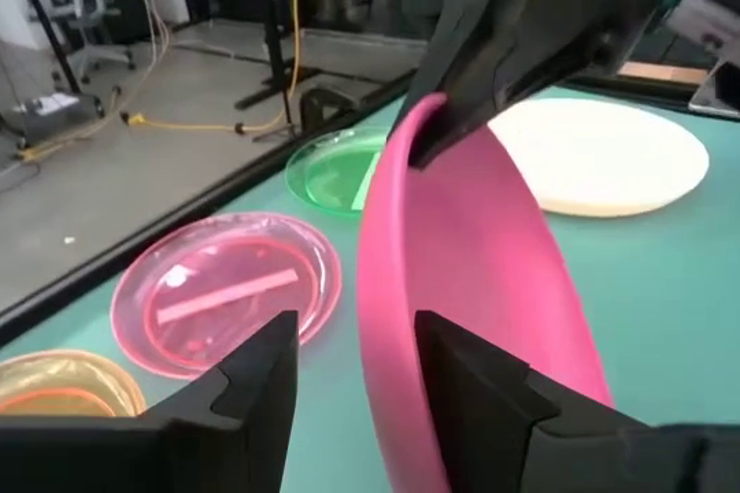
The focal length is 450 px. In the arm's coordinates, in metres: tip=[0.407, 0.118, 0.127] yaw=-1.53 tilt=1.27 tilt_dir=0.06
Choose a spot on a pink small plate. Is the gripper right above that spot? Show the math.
Pink small plate: pixel (241, 267)
Spot straight below the gripper: (354, 328)
Error right in the image ≈ -0.073 m
Error up in the image ≈ 0.176 m
Image right, in the arm's axes = (cos(yaw), sin(yaw)) = (cos(-1.53), sin(-1.53)) = (0.041, -0.999)
Image up, in the arm's axes = (-sin(yaw), cos(yaw)) = (0.999, 0.041)
Move = error right * image right + error up * image up = -0.073 * (0.041, -0.999) + 0.176 * (0.999, 0.041) = (0.173, 0.080) m
New position = tip + move = (0.407, 0.118) + (0.173, 0.080) = (0.580, 0.198) m
Distance to move = sqrt(0.173^2 + 0.080^2) = 0.191 m
Lined up (within 0.02 m)? 0.191 >= 0.02, so no
